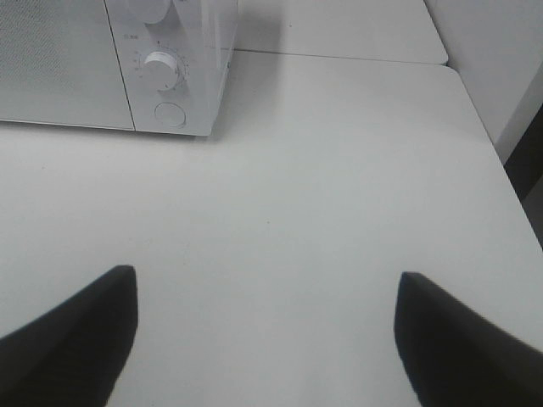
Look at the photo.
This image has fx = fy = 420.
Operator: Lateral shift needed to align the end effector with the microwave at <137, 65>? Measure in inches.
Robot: That's 5.3 in left.
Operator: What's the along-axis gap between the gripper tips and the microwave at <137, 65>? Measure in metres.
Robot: Estimated 0.372 m.
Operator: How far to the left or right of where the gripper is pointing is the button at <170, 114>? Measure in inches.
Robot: Maybe 4.3 in left.
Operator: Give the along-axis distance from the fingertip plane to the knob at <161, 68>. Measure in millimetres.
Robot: That'd be 353 mm.
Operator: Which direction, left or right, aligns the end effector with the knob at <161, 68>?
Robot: Going by the photo, left.
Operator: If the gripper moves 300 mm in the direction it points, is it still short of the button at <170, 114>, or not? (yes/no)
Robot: Yes
